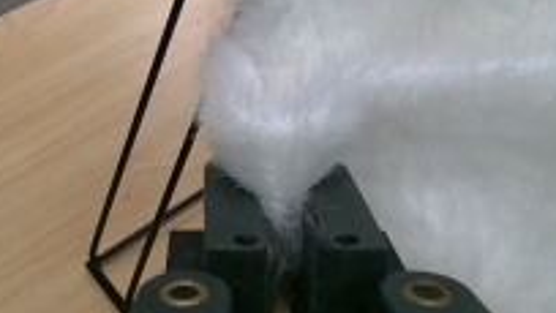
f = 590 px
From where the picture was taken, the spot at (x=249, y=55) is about ten centimetres away.
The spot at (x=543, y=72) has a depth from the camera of eleven centimetres.
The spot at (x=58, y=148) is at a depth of thirty-one centimetres.
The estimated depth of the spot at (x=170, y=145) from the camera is thirty-two centimetres.
